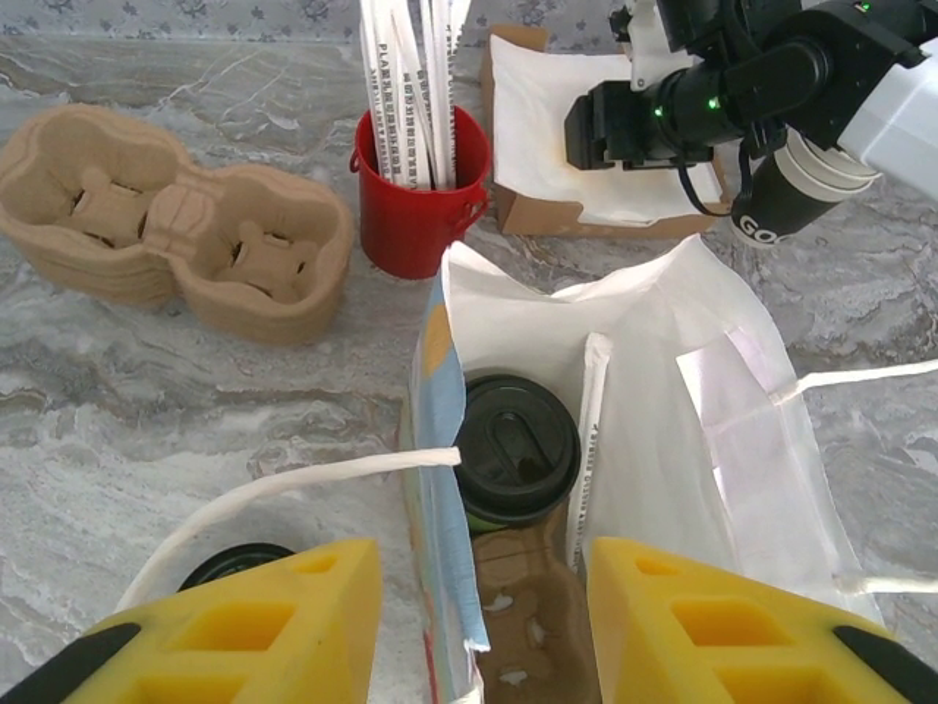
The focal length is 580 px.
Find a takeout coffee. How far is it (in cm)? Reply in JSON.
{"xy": [513, 448], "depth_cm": 32.5}
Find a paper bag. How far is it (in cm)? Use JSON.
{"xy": [667, 368], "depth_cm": 26.5}
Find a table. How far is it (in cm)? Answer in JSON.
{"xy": [178, 426], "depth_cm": 42.0}
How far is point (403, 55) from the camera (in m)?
0.39
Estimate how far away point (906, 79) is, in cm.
27.8
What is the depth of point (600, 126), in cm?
44.8
